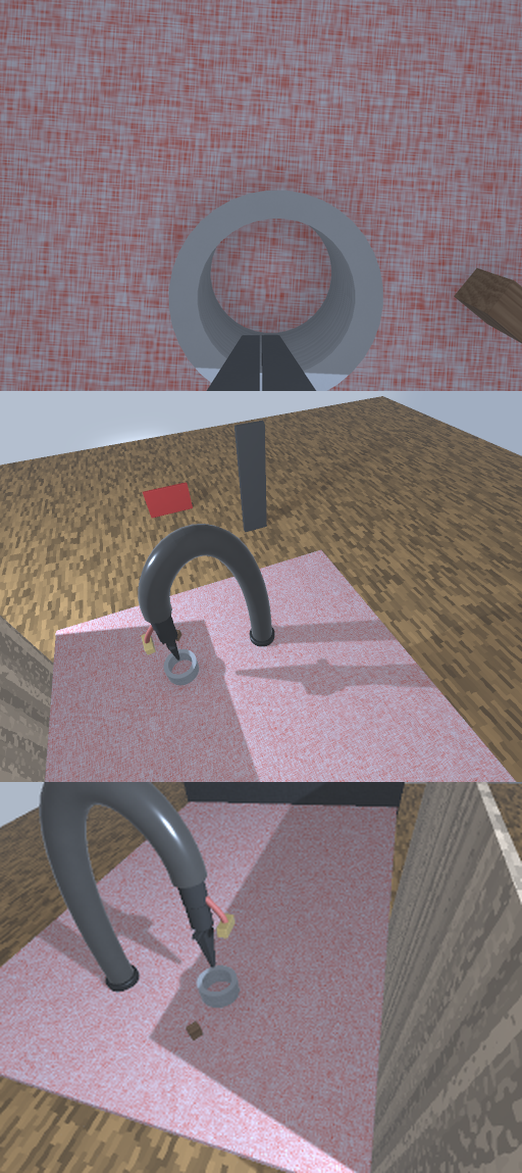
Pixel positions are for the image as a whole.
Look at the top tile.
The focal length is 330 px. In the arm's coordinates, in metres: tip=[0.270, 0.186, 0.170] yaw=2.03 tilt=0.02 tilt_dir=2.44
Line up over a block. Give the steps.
Block: at (494, 301)
Where the gripper would land: (257, 277)
Gap right in the picture ≈ 0.129 m
Gap up in the picture ≈ -0.007 m
Picture right, in the arm's axes = (cos(yaw), sin(yaw)) = (cos(2.03), sin(2.03)) = (-0.443, 0.896)
Picture up, in the arm's axes = (-sin(yaw), cos(yaw)) = (-0.896, -0.443)
Move = gap right × picture right + gap up × picture up = 0.129 × (-0.443, 0.896) + (-0.007) × (-0.896, -0.443) = (-0.051, 0.119) m
Target = tip + move = (0.270, 0.186) + (-0.051, 0.119) = (0.219, 0.305) m
Length of the move = √((-0.051)² + 0.119²) = 0.129 m
Lined up already (within 0.02 m)? 0.129 ≥ 0.02, so no
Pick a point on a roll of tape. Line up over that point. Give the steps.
Roll of tape: at (309, 342)
Where the gripper would land: (257, 277)
Gap right in the picture ≈ 0.028 m
Gap up in the picture ≈ -0.029 m
Picture right, in the arm's axes = (cos(yaw), sin(yaw)) = (cos(2.03), sin(2.03)) = (-0.443, 0.896)
Picture up, in the arm's axes = (-sin(yaw), cos(yaw)) = (-0.896, -0.443)
Move = gap right × picture right + gap up × picture up = 0.028 × (-0.443, 0.896) + (-0.029) × (-0.896, -0.443) = (0.014, 0.038) m
Target = tip + move = (0.270, 0.186) + (0.014, 0.038) = (0.284, 0.224) m
Length of the move = √(0.014² + 0.038²) = 0.040 m
Lined up already (within 0.02 m)? 0.040 ≥ 0.02, so no
